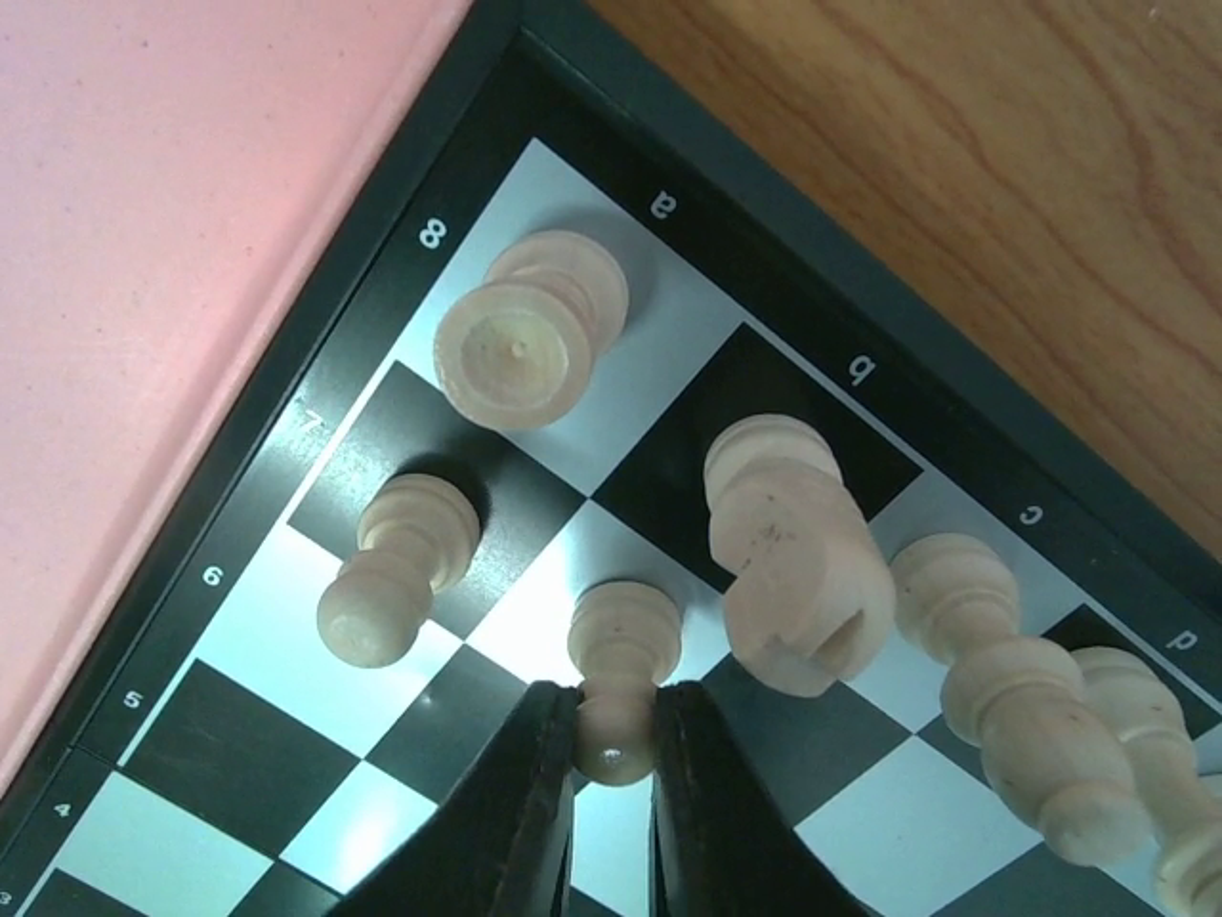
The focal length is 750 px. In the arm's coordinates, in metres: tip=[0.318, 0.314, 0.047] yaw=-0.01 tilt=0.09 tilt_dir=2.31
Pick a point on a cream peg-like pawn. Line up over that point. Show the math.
Cream peg-like pawn: at (1058, 768)
Where the gripper would land: (620, 722)
Gap right in the image ≈ 0.042 m
Gap up in the image ≈ 0.014 m, after correcting for the viewing angle (in raw pixels, the point is below the landing spot)
Image right, in the arm's axes = (cos(yaw), sin(yaw)) = (cos(-0.01), sin(-0.01)) = (1.000, -0.010)
Image up, in the arm's axes = (-sin(yaw), cos(yaw)) = (0.010, 1.000)
Move = gap right × image right + gap up × image up = 0.042 × (1.000, -0.010) + 0.014 × (0.010, 1.000) = (0.042, 0.014) m
New position = tip + move = (0.318, 0.314) + (0.042, 0.014) = (0.360, 0.328) m
Length of the move = √(0.042² + 0.014²) = 0.044 m
Lined up before moving (within 0.02 m)? 0.044 ≥ 0.02, so no
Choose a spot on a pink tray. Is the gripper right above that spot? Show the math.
Pink tray: at (188, 144)
Where the gripper would land: (620, 722)
Gap right in the image ≈ -0.062 m
Gap up in the image ≈ 0.068 m
Image right, in the arm's axes = (cos(yaw), sin(yaw)) = (cos(-0.01), sin(-0.01)) = (1.000, -0.010)
Image up, in the arm's axes = (-sin(yaw), cos(yaw)) = (0.010, 1.000)
Move = gap right × image right + gap up × image up = -0.062 × (1.000, -0.010) + 0.068 × (0.010, 1.000) = (-0.061, 0.069) m
New position = tip + move = (0.318, 0.314) + (-0.061, 0.069) = (0.257, 0.383) m
Length of the move = √((-0.061)² + 0.069²) = 0.092 m
Lined up (within 0.02 m)? 0.092 ≥ 0.02, so no
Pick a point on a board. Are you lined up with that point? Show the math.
Board: at (218, 768)
Where the gripper would land: (620, 722)
Gap right in the image ≈ -0.071 m
Gap up in the image ≈ -0.032 m
Image right, in the arm's axes = (cos(yaw), sin(yaw)) = (cos(-0.01), sin(-0.01)) = (1.000, -0.010)
Image up, in the arm's axes = (-sin(yaw), cos(yaw)) = (0.010, 1.000)
Move = gap right × image right + gap up × image up = -0.071 × (1.000, -0.010) + (-0.032) × (0.010, 1.000) = (-0.071, -0.031) m
New position = tip + move = (0.318, 0.314) + (-0.071, -0.031) = (0.247, 0.283) m
Length of the move = √((-0.071)² + (-0.031)²) = 0.077 m
Lined up (within 0.02 m)? 0.077 ≥ 0.02, so no
